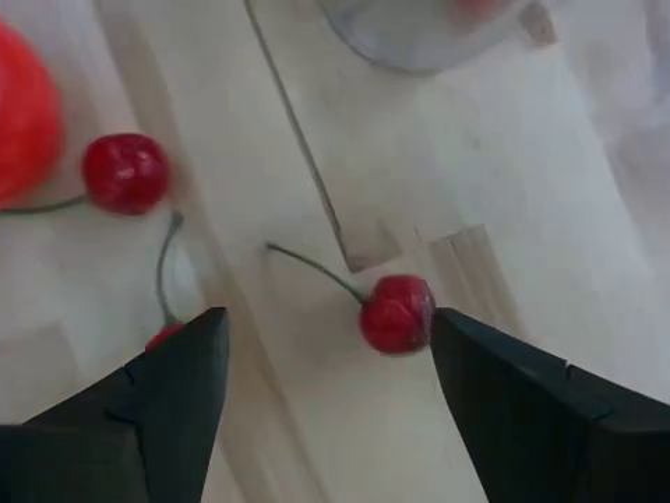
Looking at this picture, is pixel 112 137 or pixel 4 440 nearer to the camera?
pixel 4 440

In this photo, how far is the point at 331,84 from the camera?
5.49 inches

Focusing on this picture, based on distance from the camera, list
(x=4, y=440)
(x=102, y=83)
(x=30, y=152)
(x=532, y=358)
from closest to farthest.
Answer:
1. (x=4, y=440)
2. (x=532, y=358)
3. (x=30, y=152)
4. (x=102, y=83)

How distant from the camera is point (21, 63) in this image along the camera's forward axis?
105 millimetres

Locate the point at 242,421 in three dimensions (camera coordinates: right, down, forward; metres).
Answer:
(-0.028, 0.051, 0.136)

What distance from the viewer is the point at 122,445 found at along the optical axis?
51mm

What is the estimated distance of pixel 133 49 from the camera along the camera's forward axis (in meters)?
0.13

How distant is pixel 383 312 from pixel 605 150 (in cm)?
8.9

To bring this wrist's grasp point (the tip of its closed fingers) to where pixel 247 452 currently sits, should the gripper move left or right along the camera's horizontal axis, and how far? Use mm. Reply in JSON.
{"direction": "left", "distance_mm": 28}

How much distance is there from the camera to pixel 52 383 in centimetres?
13.1

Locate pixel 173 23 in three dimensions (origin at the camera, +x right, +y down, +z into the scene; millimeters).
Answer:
(-49, -70, 135)

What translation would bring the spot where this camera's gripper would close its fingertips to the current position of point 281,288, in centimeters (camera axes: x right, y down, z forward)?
(-1.8, -0.7, 2.8)

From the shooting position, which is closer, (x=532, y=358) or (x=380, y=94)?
(x=532, y=358)

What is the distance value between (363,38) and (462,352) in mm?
99

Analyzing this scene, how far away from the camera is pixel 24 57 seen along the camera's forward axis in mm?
107

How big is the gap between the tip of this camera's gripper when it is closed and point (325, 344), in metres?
0.03

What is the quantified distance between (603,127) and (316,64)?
92 millimetres

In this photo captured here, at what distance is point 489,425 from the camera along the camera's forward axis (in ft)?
0.28

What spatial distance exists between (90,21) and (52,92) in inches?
1.28

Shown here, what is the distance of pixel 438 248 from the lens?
142 millimetres

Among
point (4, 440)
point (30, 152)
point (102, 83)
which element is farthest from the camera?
point (102, 83)

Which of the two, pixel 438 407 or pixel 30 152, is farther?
pixel 438 407

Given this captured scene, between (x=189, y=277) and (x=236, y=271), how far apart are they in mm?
14

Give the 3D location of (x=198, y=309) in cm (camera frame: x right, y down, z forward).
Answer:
(-4.1, 1.7, 13.5)

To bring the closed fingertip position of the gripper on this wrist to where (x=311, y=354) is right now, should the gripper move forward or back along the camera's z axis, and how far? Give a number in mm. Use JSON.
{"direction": "forward", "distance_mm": 28}

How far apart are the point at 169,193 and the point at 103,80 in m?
0.04

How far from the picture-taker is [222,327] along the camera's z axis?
95 mm
